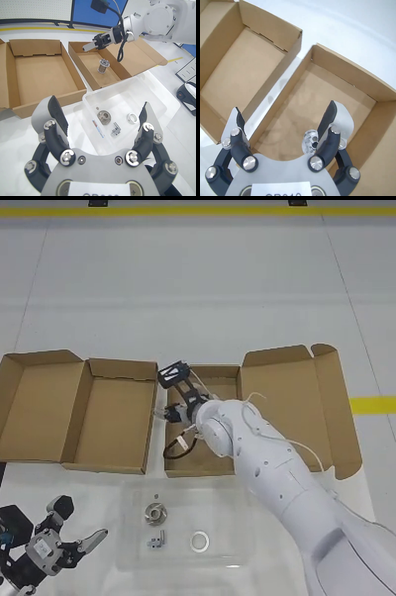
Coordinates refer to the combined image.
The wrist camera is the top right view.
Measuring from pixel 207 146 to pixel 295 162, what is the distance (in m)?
0.359

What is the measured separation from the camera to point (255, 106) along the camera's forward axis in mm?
233

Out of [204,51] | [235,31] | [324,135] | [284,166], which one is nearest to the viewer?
[284,166]

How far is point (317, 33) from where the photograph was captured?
0.887 ft

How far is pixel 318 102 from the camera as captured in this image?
24.5 cm

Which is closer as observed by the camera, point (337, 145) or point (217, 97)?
point (337, 145)

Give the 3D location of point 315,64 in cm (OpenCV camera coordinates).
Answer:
(4.9, -8.9, 25.4)

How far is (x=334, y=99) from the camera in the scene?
24.1 cm

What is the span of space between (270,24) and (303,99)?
0.211 metres

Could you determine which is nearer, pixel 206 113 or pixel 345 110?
pixel 345 110

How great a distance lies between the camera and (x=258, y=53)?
0.263 meters

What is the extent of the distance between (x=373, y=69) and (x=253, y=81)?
33.6 centimetres

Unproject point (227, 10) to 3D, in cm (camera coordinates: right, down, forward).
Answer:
(-18.6, -23.6, 20.4)

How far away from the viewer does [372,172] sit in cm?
15.8

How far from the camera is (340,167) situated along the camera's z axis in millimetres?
80

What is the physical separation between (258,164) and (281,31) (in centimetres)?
26.3

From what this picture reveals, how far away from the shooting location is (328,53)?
19.7 cm
